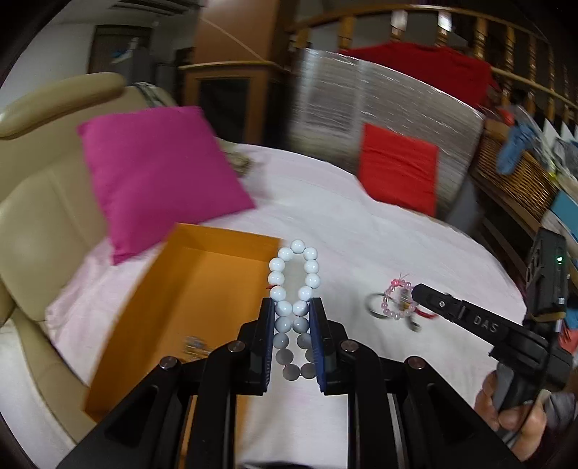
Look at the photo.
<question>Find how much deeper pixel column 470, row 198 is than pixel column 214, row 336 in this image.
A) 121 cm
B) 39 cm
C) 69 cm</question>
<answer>C) 69 cm</answer>
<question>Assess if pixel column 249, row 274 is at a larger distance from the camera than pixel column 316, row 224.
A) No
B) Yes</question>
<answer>A) No</answer>
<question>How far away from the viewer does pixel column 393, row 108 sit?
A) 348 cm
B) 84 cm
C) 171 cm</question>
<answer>B) 84 cm</answer>
